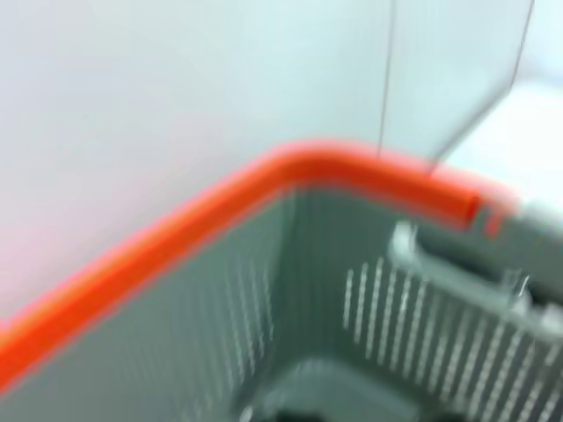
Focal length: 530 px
(1) Find the distance between the point at (359, 125) and the camera. Report lengths in centimetres. A rough figure will do. Don't use digits.
Solution: forty-seven centimetres
(2) Depth check: which is nearer the camera, the point at (81, 38) or the point at (257, 61)?
Solution: the point at (81, 38)
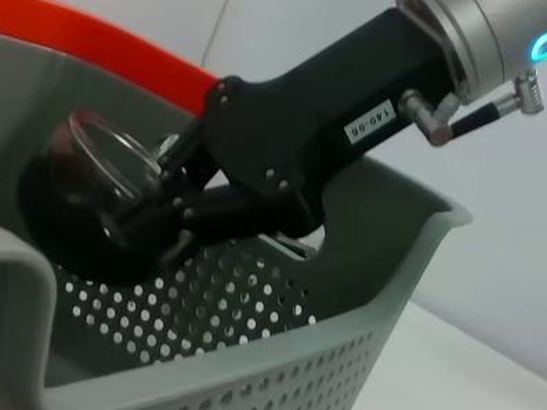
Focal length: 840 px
(3) Find the distance between the point at (4, 388) and the camera. Report lengths in centimetres. A rough figure will do. Don't use digits.
Solution: fifteen centimetres
(4) Depth check: which is nearer the camera, the point at (32, 272) or the point at (506, 123)?
Solution: the point at (32, 272)
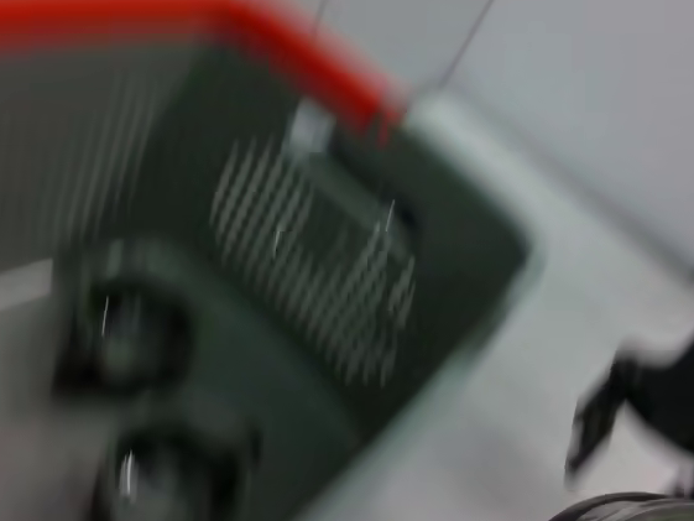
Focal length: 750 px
(5) Find the distance between the point at (108, 98) and the camera. Report lengths in centimetres. A rough figure will do. Don't use digits.
Solution: forty-three centimetres
(6) Depth check: which is nearer the camera, the point at (141, 470) or the point at (671, 36)?
Solution: the point at (141, 470)
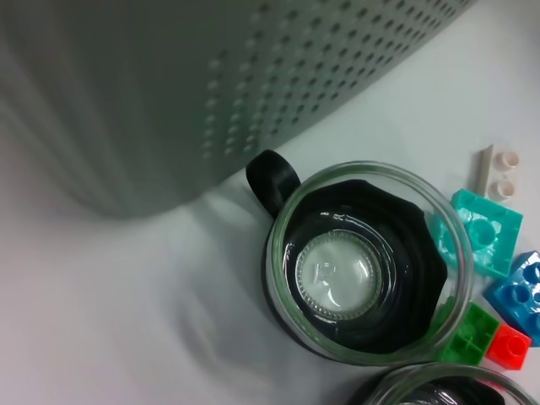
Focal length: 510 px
(7) Find the distance between the point at (164, 171) and the camera. Report lengths in centimetres. A rough figure will do. Don't use digits.
Solution: seventeen centimetres
(8) Depth check: which is nearer the camera, the point at (120, 15) or the point at (216, 145)?
Solution: the point at (120, 15)
